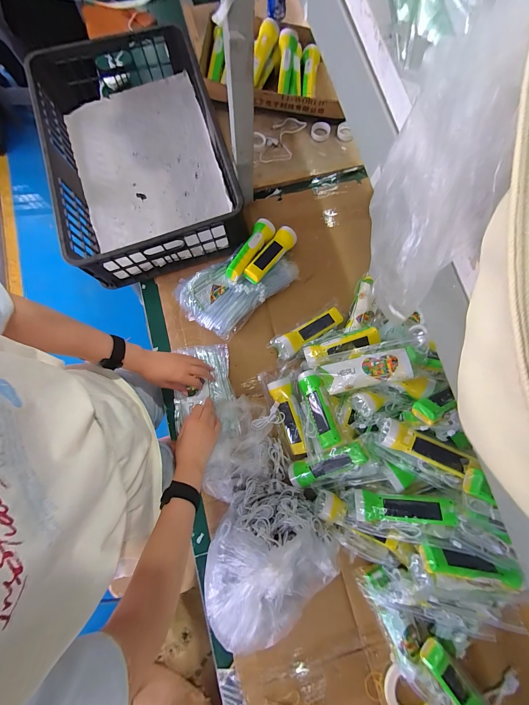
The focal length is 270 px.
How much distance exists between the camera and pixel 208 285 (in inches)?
25.27

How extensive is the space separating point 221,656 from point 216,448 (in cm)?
43.0

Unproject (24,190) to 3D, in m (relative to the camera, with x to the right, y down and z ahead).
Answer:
(-1.484, -1.001, 1.660)

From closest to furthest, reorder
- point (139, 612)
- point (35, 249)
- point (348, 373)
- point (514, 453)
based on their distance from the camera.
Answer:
point (514, 453), point (139, 612), point (348, 373), point (35, 249)

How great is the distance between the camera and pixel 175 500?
0.438 meters

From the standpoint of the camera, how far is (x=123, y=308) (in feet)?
5.970

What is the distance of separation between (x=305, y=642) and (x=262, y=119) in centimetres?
134.6

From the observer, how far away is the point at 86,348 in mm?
438

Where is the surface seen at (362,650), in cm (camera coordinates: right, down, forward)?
(20.4, 62.3, 56.1)

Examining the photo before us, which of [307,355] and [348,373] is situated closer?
[348,373]

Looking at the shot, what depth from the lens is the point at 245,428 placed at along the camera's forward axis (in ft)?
2.011

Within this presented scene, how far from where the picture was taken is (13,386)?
28.3 centimetres

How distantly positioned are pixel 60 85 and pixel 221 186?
1.757ft

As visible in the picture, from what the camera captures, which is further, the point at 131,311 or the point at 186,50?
the point at 131,311

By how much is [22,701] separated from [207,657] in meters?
1.221

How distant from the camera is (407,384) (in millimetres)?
529

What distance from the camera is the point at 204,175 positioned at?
740 mm

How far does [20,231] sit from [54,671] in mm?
2201

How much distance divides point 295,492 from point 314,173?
2.753 feet

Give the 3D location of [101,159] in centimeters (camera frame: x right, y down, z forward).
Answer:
(-46.3, -54.8, 76.4)

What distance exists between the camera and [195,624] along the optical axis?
979 millimetres

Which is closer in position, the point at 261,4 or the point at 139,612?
the point at 139,612

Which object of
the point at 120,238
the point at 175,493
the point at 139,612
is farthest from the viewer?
the point at 120,238
